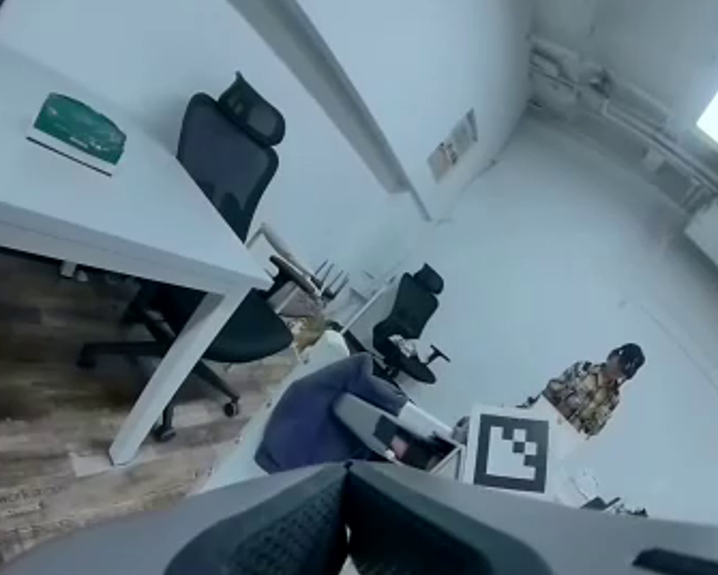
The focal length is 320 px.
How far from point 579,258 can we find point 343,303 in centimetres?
211.9

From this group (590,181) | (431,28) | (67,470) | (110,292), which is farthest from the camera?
(590,181)

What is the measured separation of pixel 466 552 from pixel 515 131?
11.739 ft

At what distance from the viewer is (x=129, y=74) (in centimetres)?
89.6

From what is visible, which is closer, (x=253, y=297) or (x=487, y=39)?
(x=253, y=297)

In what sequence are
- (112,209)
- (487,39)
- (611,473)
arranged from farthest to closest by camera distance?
(611,473) > (487,39) > (112,209)

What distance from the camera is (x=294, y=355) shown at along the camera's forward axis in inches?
84.29

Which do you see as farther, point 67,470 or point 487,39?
point 487,39

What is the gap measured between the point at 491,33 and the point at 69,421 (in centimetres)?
287.4

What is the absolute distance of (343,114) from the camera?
1.70 metres

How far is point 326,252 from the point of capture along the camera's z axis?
8.126ft

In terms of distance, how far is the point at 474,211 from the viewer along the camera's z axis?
2932 millimetres

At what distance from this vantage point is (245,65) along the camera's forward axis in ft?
3.85

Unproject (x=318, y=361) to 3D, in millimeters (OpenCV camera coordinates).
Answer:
(-40, 73, 312)

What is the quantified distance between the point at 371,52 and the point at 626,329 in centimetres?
270.2

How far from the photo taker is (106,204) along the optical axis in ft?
1.30

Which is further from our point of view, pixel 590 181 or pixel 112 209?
pixel 590 181

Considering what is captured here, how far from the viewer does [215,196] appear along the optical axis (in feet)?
3.74

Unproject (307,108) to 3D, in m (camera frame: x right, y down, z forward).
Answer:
(-0.251, -0.907, 1.522)

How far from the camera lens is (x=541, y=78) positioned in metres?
2.32

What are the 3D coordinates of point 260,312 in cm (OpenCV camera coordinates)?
(-38.6, 9.4, 122.7)

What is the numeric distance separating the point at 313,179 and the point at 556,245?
2.11 m

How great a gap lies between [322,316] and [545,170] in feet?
7.90
